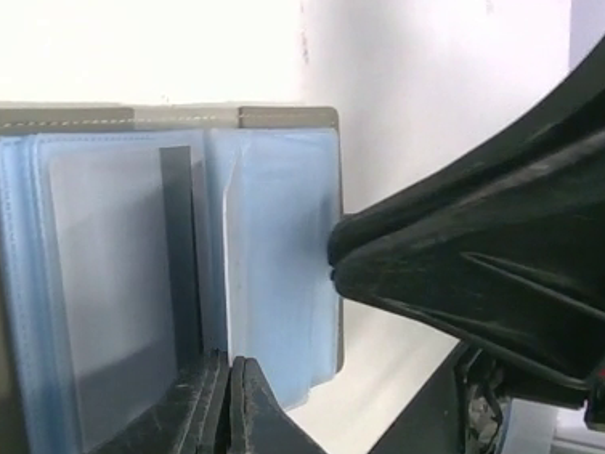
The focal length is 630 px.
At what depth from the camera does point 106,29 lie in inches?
6.14

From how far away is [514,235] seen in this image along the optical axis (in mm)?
178

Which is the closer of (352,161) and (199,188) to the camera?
(199,188)

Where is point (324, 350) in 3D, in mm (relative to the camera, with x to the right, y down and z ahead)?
(8, 48, 241)

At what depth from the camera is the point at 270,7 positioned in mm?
217

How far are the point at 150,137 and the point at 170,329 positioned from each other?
0.167ft

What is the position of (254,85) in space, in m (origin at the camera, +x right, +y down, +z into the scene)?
(-0.016, -0.046, 0.210)

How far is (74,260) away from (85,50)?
0.051 metres

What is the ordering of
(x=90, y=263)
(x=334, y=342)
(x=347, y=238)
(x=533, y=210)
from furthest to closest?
1. (x=334, y=342)
2. (x=347, y=238)
3. (x=533, y=210)
4. (x=90, y=263)

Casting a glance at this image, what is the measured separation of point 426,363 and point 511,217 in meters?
0.214

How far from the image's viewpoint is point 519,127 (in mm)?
196

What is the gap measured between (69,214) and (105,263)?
0.050 feet

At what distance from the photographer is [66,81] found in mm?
146

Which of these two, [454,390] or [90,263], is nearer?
[90,263]

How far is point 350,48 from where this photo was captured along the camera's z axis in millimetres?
267

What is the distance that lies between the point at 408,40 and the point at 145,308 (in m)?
0.215

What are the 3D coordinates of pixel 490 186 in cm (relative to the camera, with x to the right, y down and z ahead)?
(5.2, -1.1, 18.1)

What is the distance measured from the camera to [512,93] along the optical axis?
19.31 inches

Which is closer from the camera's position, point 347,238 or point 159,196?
point 159,196

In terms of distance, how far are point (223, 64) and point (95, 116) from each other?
0.055 m

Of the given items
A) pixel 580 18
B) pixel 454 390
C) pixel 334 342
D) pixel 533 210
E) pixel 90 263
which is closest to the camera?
pixel 90 263

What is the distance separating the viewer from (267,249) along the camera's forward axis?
200 millimetres

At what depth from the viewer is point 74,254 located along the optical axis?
5.44 inches
